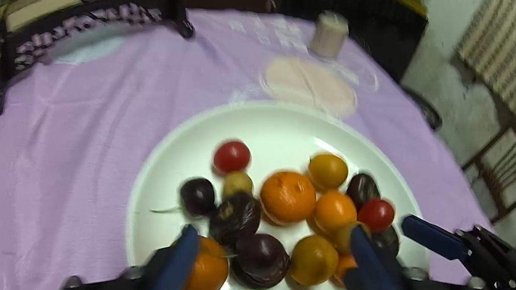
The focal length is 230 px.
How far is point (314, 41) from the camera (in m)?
0.427
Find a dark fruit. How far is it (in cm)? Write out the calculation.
Location: (236, 218)
Endpoints: (219, 206), (254, 234)
Apparent span = √((254 - 219)² + (234 - 206)²) = 45 px
True span ≈ 2.9 cm
Distance from the camera = focal length × true span / apparent span = 230 × 2.9 / 45 = 14.8 cm
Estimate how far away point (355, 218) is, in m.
0.182
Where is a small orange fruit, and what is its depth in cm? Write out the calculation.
Location: (287, 194)
Endpoints: (282, 171), (294, 222)
Apparent span = √((294 - 282)² + (222 - 171)²) = 52 px
True span ≈ 4.1 cm
Distance from the camera = focal length × true span / apparent span = 230 × 4.1 / 52 = 18.1 cm
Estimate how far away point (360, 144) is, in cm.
24.7
